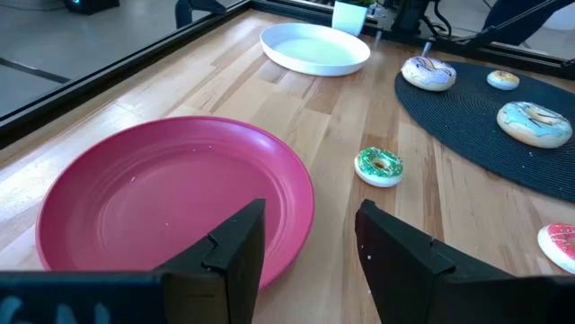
Reading the camera's view from left to right, is the gripper reached after the pink donut @ (555, 237)?
no
In pixel coordinates with the origin at the top-left and y increasing downward, which has the larger y value: the white-frosted donut @ (428, 73) or the pink donut @ (555, 237)?
the pink donut
Is the claim 'the white-frosted donut @ (428, 73) is nearer the camera than the pink donut @ (555, 237)' true?
no
Suppose someone stood far beyond both objects, looking straight back toward the camera. Which would be farther from them, the white-frosted donut @ (428, 73) or the pink donut @ (555, 237)?
the pink donut
If an outpainting tool extended the scene outward past the pink donut @ (555, 237), away from the white-frosted donut @ (428, 73), which border would grow, right or left?
right
Treating the picture as a map oriented with north at the top, which is further south: the white-frosted donut @ (428, 73) or the pink donut @ (555, 237)?
the pink donut
